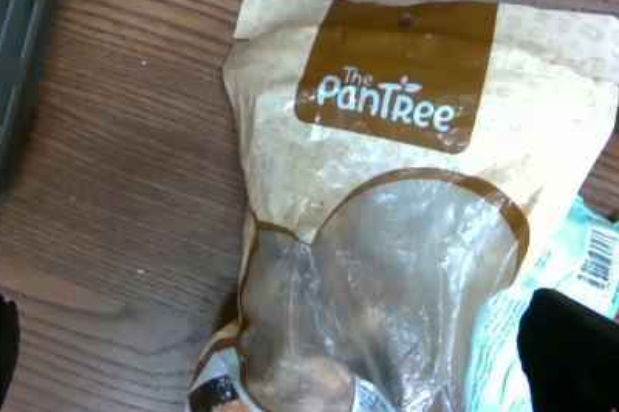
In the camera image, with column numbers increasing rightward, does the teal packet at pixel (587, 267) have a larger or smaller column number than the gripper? larger
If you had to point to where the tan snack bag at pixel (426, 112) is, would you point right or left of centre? right
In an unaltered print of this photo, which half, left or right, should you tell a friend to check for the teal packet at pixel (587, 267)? right
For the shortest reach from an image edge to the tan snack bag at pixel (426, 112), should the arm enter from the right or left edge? right
